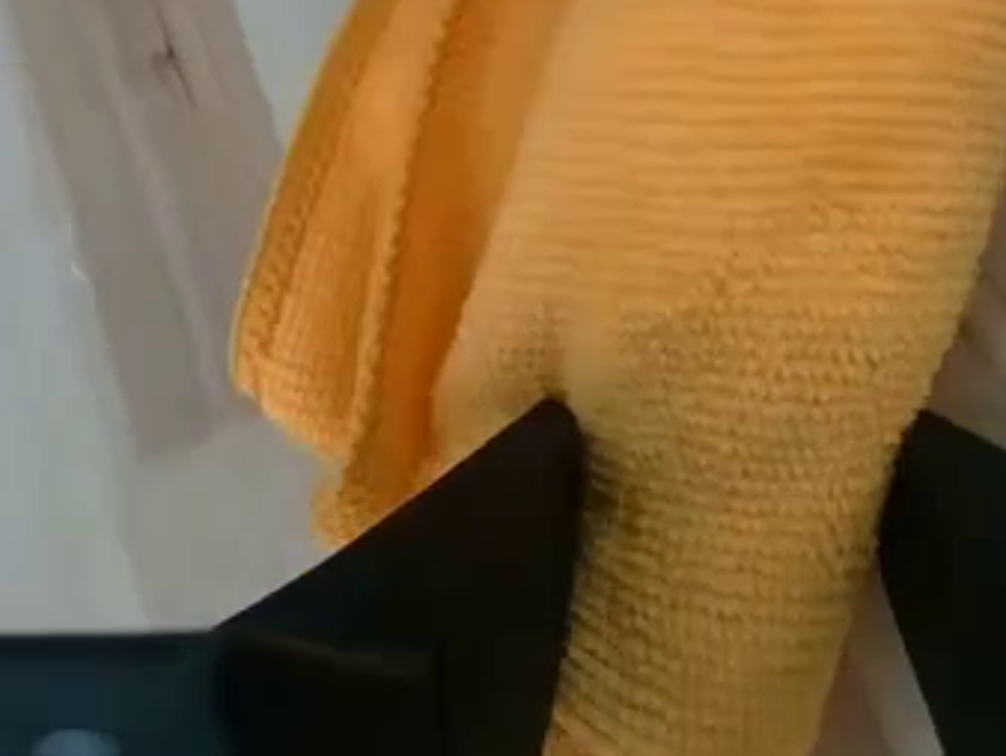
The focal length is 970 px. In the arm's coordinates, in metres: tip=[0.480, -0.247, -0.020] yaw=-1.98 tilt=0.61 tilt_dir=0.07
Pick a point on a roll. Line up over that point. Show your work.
Roll: at (709, 177)
Spot straight below the gripper: (716, 443)
Error right in the picture ≈ 0.002 m
Error up in the picture ≈ 0.027 m
Picture right, in the arm's axes = (cos(yaw), sin(yaw)) = (cos(-1.98), sin(-1.98)) = (-0.398, -0.917)
Picture up, in the arm's axes = (-sin(yaw), cos(yaw)) = (0.917, -0.398)
Move = error right × picture right + error up × picture up = 0.002 × (-0.398, -0.917) + 0.027 × (0.917, -0.398) = (0.024, -0.013) m
New position = tip + move = (0.480, -0.247) + (0.024, -0.013) = (0.504, -0.260) m
Length of the move = √(0.024² + (-0.013)²) = 0.027 m
Lined up already (within 0.02 m)? 0.027 ≥ 0.02, so no
